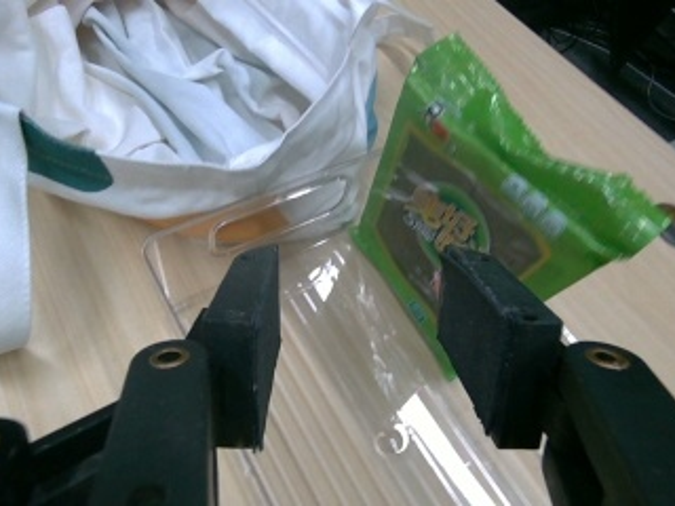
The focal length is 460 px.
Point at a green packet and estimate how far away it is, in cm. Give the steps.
Location: (473, 190)
Opposite edges: (407, 81), (555, 291)
Size in the image = √((555 - 407)² + (291 - 81)²) = 257 px
True size ≈ 10.6 cm
Distance from the camera = focal length × true size / size in the image = 460 × 10.6 / 257 = 19.0 cm
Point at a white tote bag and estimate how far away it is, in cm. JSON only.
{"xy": [150, 108], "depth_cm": 32.9}
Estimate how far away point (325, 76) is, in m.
0.290
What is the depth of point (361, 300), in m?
0.292
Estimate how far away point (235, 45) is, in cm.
35.2
